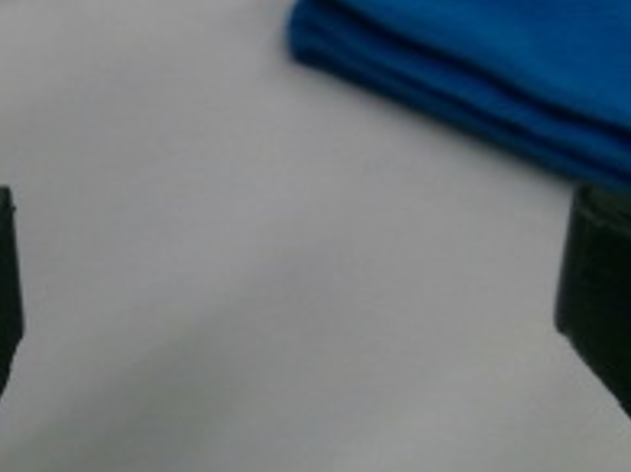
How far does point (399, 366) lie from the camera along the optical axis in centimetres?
16.0

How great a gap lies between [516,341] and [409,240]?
33 millimetres

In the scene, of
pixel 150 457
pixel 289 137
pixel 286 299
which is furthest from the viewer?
pixel 289 137

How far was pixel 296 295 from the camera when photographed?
163mm

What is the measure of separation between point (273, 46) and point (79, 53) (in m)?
0.06

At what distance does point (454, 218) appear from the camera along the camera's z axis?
0.18 m

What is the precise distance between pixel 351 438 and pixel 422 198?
0.217 ft

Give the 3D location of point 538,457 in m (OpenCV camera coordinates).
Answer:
(0.045, 0.046, 0.157)

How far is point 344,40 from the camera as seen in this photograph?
197mm

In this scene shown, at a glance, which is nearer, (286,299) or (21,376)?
(21,376)

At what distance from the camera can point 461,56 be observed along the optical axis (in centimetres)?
19.5

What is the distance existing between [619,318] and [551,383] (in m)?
0.08

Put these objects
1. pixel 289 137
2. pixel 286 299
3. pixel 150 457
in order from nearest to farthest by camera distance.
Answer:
pixel 150 457
pixel 286 299
pixel 289 137

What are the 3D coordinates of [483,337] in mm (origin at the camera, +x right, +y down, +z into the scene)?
(37, 23, 169)

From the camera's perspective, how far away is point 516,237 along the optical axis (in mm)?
186

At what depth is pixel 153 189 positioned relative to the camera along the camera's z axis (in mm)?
169

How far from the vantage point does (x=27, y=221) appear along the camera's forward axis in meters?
0.16

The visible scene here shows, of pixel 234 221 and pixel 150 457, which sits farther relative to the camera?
pixel 234 221

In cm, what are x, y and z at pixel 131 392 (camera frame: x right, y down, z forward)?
(-3.8, 3.2, 14.3)

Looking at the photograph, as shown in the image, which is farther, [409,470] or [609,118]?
[609,118]

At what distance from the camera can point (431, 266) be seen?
176 millimetres

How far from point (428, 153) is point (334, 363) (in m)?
0.07

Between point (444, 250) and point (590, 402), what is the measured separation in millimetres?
45
